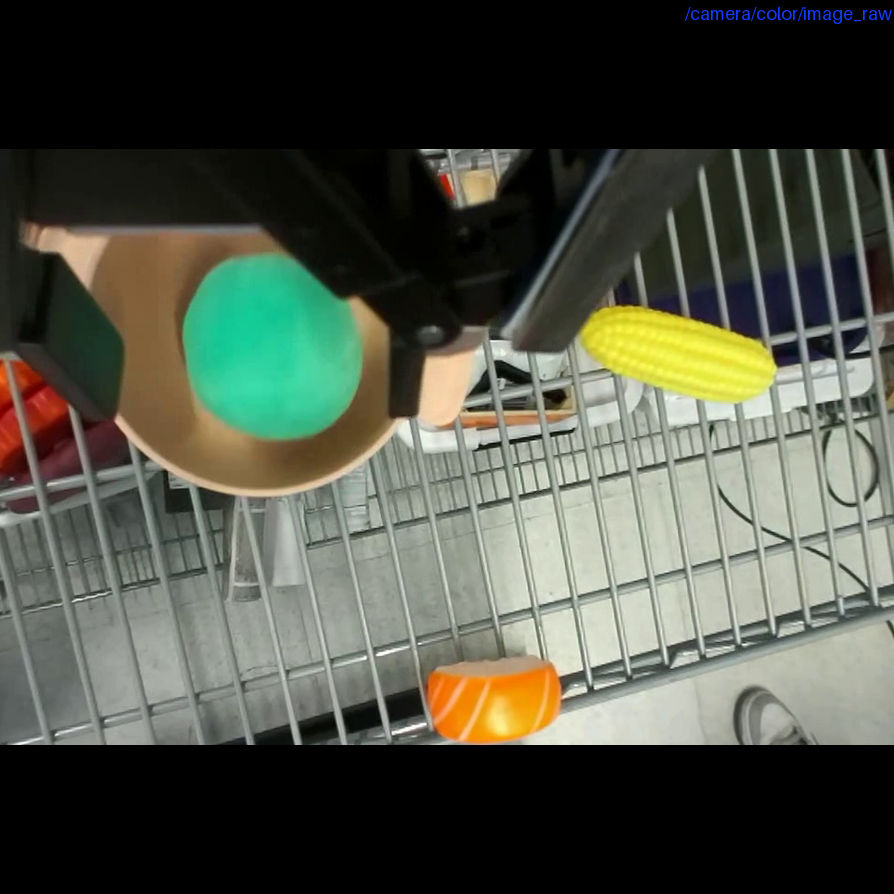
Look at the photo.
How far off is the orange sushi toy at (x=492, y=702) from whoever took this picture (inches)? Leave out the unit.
11.1
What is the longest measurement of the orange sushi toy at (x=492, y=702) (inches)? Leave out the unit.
2.3
